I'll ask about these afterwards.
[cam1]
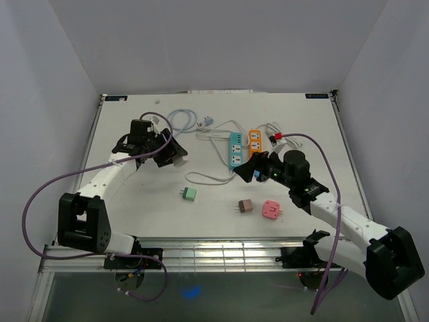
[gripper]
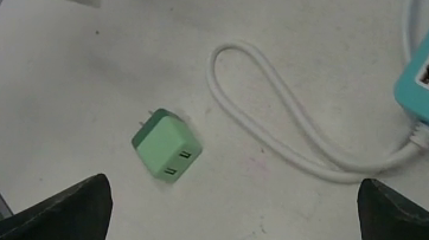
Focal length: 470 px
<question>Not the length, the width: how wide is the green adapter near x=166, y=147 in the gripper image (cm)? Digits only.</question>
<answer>5.0</answer>
